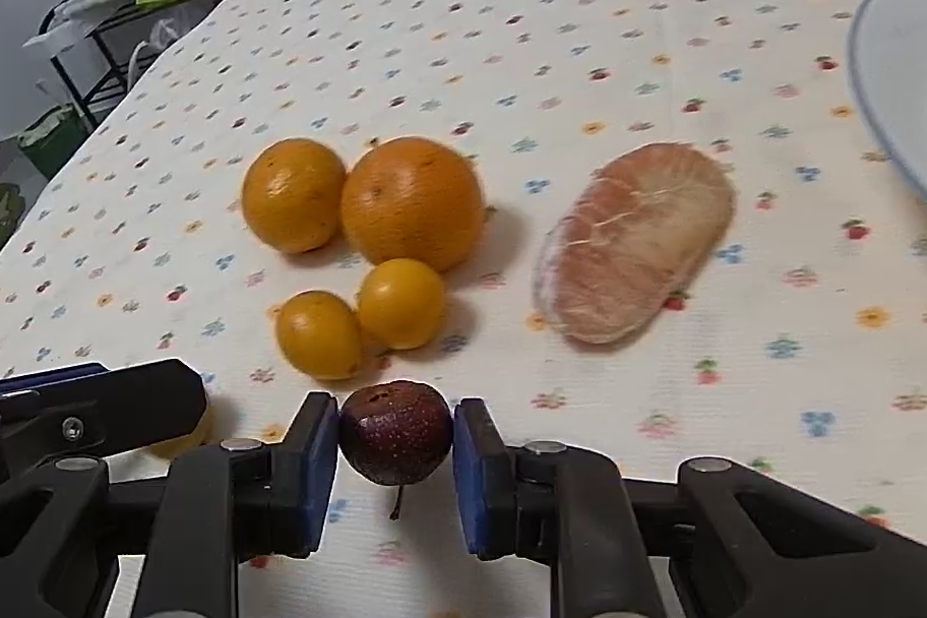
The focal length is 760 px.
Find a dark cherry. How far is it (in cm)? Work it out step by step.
Pixel: (394, 432)
Edges: (355, 471), (443, 398)
Size in the image = √((443 − 355)² + (471 − 398)²) = 114 px
True size ≈ 2.1 cm
Distance from the camera = focal length × true size ÷ size in the image = 760 × 2.1 ÷ 114 = 14.0 cm
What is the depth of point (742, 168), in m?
0.216
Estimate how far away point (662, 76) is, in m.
0.268
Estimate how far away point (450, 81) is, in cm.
32.1
